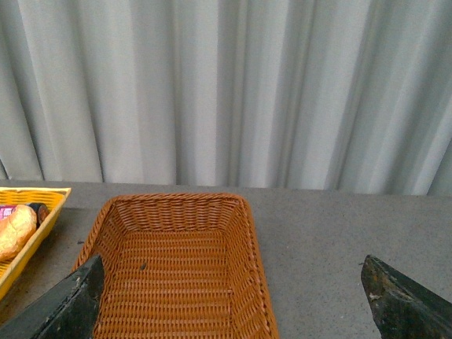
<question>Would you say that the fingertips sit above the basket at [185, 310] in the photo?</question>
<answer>Yes.</answer>
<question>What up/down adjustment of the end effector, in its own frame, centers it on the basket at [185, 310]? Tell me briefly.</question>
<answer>Jog 26.3 cm down.</answer>
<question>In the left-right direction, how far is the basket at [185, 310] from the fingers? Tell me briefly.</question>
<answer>2.8 cm left, approximately.</answer>
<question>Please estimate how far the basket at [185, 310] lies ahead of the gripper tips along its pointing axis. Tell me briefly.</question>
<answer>About 19.7 cm along the axis.</answer>
